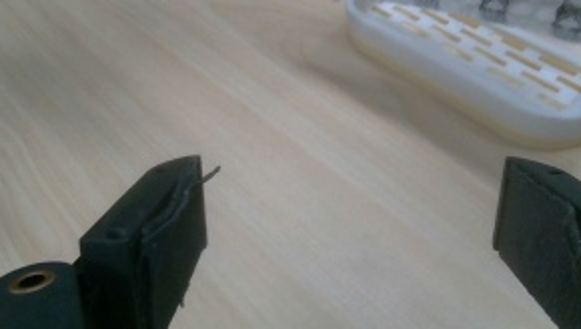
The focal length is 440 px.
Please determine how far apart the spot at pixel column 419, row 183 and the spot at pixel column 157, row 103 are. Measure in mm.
168 millimetres
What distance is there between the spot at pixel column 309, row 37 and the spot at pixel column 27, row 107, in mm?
194 millimetres
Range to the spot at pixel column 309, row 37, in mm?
293 millimetres
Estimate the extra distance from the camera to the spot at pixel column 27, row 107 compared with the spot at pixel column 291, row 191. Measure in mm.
72 millimetres
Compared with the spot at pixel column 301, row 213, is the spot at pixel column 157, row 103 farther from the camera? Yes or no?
yes
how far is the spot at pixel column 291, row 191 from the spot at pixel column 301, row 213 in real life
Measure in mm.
14 millimetres
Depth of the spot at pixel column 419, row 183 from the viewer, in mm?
214 millimetres
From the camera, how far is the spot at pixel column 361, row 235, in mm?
202 millimetres
